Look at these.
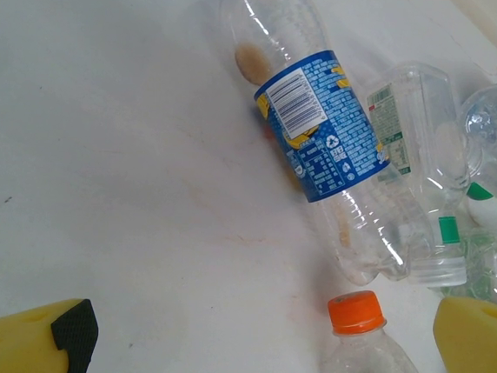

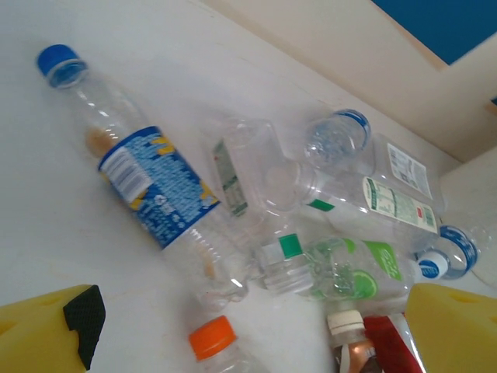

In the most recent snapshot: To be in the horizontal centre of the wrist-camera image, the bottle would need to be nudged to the right.
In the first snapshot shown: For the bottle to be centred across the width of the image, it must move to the left.
